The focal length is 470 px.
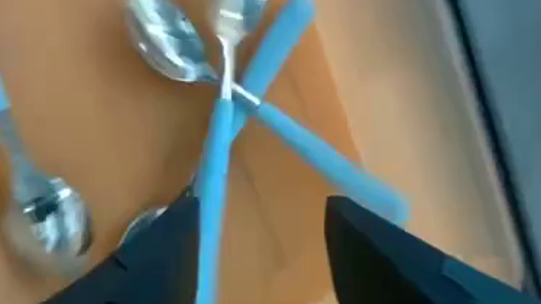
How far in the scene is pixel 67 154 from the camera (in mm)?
182

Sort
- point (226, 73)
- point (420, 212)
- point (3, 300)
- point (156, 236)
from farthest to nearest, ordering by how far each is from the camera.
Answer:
point (420, 212)
point (226, 73)
point (3, 300)
point (156, 236)

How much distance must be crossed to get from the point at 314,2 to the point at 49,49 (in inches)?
5.03

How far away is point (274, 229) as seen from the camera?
22.6 centimetres

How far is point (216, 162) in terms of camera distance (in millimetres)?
203

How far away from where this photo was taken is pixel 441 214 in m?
0.24

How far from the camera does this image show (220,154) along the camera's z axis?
0.668 feet

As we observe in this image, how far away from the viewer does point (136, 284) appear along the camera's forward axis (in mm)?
65

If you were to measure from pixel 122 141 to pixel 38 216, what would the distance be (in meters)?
0.04

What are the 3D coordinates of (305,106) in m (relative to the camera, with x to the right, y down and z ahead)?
(0.017, -0.023, 0.237)

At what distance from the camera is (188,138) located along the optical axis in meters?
0.21

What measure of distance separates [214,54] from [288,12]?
4.3 centimetres

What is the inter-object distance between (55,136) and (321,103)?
0.13 m

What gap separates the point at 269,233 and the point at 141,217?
6.3 cm

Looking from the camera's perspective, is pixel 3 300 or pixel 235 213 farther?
pixel 235 213

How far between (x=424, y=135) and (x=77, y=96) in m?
0.17

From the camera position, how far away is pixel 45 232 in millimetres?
170

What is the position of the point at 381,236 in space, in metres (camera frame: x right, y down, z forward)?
(0.020, 0.015, 0.086)

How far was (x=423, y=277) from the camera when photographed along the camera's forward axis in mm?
72

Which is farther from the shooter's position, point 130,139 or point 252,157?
point 252,157

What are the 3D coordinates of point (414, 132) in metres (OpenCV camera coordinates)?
(0.072, -0.010, 0.247)

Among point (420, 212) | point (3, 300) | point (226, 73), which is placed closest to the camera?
point (3, 300)

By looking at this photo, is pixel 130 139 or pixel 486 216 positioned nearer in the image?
pixel 130 139
